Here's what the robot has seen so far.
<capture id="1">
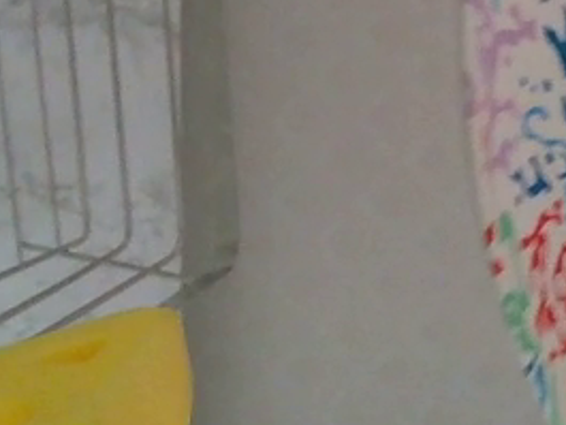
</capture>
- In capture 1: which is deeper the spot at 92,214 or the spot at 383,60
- Between the spot at 92,214 and the spot at 383,60, the one lying at greater depth is the spot at 383,60.
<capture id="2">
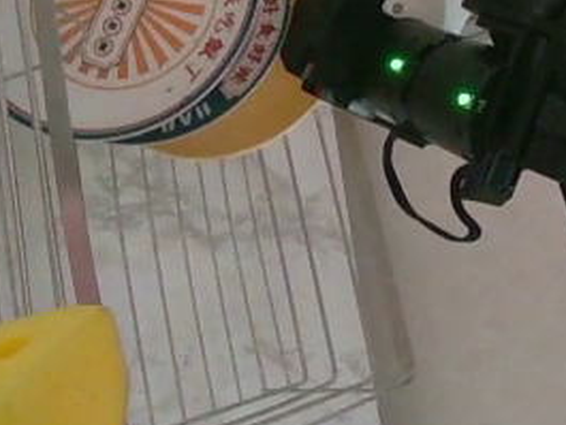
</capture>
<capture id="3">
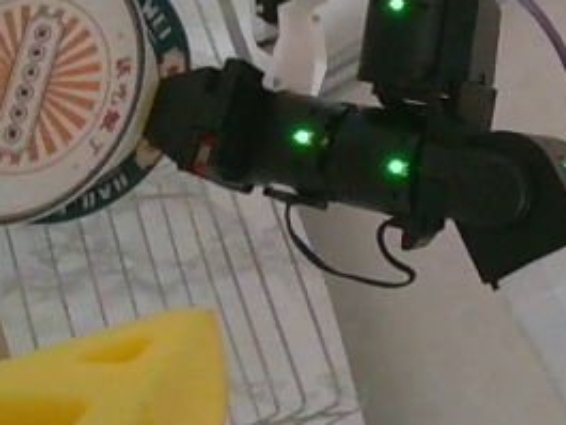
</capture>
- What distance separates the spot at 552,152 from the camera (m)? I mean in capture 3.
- Measured from the camera, the spot at 552,152 is 0.395 m away.
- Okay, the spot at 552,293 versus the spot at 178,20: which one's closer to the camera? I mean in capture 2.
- Of the spot at 552,293 and the spot at 178,20, the one in front from the camera's view is the spot at 178,20.
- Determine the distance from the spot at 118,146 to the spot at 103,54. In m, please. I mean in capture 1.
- The Euclidean distance from the spot at 118,146 to the spot at 103,54 measures 0.062 m.
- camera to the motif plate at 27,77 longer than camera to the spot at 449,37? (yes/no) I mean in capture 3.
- Yes
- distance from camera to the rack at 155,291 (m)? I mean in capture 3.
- The estimated depth of the rack at 155,291 from the camera is 0.694 m.
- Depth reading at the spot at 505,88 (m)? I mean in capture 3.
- Looking through the camera, the spot at 505,88 is about 0.845 m away.
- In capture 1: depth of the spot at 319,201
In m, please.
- The spot at 319,201 appears at a camera distance of 0.685 m.
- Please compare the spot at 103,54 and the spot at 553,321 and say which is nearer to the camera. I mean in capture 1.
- Weighing the spot at 103,54 against the spot at 553,321 for camera distance, the nearer is the spot at 553,321.
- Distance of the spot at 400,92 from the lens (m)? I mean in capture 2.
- In camera coordinates, the spot at 400,92 has a depth of 0.415 m.
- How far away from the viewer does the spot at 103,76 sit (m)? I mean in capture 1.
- The image puts the spot at 103,76 at a depth of 0.559 m.
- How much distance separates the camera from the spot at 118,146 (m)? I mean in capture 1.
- Judging by eye, the spot at 118,146 is 0.578 m from the camera.
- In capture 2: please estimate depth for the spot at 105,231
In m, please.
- Along the camera's viewing axis, the spot at 105,231 is 0.575 m out.
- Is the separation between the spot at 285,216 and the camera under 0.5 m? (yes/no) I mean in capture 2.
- No
